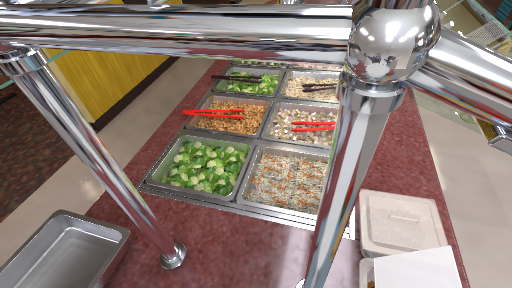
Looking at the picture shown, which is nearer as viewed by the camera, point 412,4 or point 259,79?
point 412,4

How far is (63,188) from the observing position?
195.3 centimetres

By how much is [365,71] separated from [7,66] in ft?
1.117

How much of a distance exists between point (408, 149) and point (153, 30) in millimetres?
921

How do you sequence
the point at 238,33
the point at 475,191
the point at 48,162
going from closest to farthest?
1. the point at 238,33
2. the point at 475,191
3. the point at 48,162

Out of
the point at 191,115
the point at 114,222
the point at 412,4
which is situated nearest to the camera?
the point at 412,4

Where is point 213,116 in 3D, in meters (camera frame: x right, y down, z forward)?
(-0.185, -0.120, 1.062)

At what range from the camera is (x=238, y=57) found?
0.177 metres

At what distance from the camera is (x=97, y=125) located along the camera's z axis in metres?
2.432

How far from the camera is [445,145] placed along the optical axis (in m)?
1.983

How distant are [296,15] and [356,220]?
66.2 cm

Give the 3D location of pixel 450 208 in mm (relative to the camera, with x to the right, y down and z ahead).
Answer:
(1268, 421, 1592)

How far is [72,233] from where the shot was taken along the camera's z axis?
718mm

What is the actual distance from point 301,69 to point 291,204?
0.833 m

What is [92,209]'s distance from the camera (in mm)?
776

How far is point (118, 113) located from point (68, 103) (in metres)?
2.671

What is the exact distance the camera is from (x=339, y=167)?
0.737 ft

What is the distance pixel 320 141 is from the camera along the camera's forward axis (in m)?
0.955

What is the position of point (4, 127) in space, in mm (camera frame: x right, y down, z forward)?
(-2697, -177, 2618)

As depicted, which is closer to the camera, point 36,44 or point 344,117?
point 344,117

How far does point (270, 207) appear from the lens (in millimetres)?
723

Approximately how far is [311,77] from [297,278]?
97.8 cm

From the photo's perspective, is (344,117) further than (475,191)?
No
